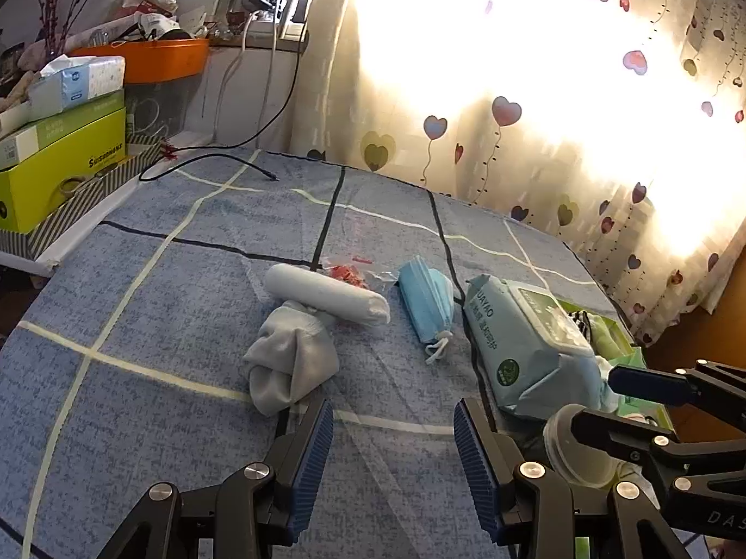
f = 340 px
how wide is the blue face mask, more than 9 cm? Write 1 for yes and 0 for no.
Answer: 0
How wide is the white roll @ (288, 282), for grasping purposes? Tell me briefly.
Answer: Maybe 2.5 cm.
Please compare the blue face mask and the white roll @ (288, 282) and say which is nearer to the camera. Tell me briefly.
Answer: The white roll, I think.
